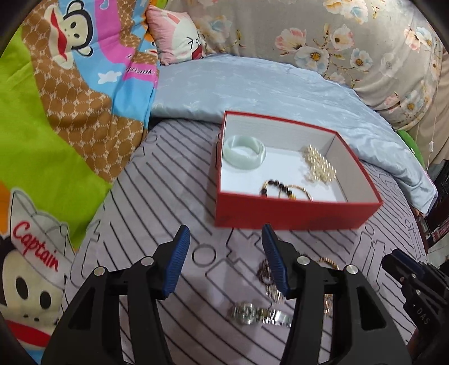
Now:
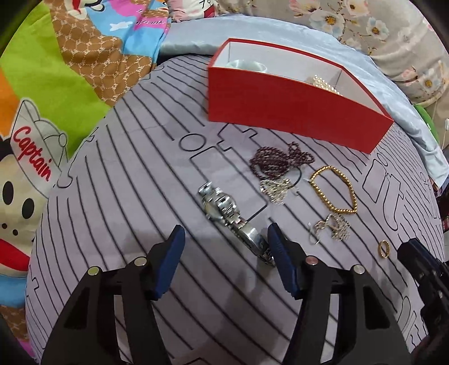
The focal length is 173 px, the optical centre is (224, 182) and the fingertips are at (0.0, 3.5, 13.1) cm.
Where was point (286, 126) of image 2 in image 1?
[286, 227]
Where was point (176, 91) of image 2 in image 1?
[176, 183]
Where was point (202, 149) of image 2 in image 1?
[214, 263]
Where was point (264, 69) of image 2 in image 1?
[261, 147]
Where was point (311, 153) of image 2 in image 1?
[307, 251]
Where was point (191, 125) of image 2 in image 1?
[199, 234]
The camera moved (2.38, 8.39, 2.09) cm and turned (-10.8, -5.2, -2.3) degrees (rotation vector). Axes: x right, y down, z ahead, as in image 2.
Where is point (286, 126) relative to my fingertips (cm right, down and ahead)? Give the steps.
Same point in image 1: (286, 227)
Lens distortion: too large to triangulate
Depth ≈ 17.4 cm
Right of the camera ≈ 6.7 cm
Down from the camera ≈ -6.2 cm
From the fingertips = (right, down, depth) − fingertips = (6.7, -6.2, 17.4) − (0.0, 3.5, 13.1) = (6.7, -9.7, 4.3) cm
Between the fingers? no
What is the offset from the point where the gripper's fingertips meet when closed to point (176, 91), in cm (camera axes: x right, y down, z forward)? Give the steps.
Same point in image 1: (176, 183)
Lens distortion: too large to triangulate
Depth ≈ 21.7 cm
Right of the camera ≈ -6.9 cm
Down from the camera ≈ -13.0 cm
From the fingertips = (right, down, depth) − fingertips = (-6.9, -13.0, 21.7) − (0.0, 3.5, 13.1) = (-6.9, -16.5, 8.6) cm
Between the fingers? no
